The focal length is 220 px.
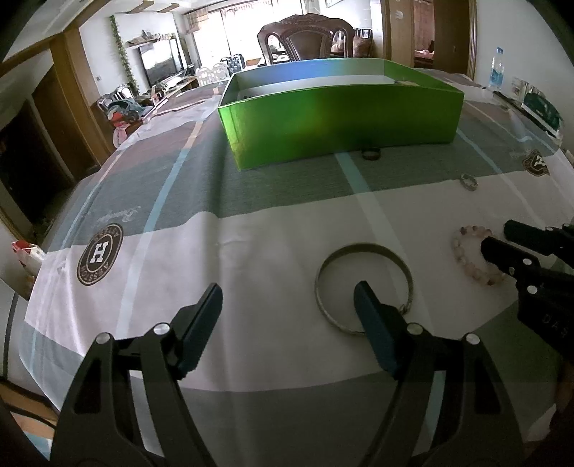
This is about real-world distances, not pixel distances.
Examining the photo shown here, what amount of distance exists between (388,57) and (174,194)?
2407mm

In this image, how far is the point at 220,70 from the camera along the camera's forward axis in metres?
3.601

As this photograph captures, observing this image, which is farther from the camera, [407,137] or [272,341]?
[407,137]

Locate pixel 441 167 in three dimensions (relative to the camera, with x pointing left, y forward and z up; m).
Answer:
(-0.163, 0.186, 0.064)

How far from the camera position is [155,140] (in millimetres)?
344

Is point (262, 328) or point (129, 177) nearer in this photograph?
point (262, 328)

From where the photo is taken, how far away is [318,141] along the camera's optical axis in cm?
20.1

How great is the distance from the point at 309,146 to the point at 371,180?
6.7 centimetres

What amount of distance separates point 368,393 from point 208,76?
5137 millimetres

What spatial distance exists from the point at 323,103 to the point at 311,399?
21.4 cm

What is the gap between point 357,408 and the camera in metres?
0.080

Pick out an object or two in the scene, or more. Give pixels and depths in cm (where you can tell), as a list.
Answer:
- bangle (319,289)
- tabletop (250,252): 15.2 cm

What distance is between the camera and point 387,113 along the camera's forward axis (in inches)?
7.16

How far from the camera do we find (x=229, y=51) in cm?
404.4

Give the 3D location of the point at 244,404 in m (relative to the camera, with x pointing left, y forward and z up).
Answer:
(0.023, 0.088, -0.094)

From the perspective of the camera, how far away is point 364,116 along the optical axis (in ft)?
0.603

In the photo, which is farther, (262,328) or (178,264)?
(178,264)

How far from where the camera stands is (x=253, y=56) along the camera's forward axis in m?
4.243
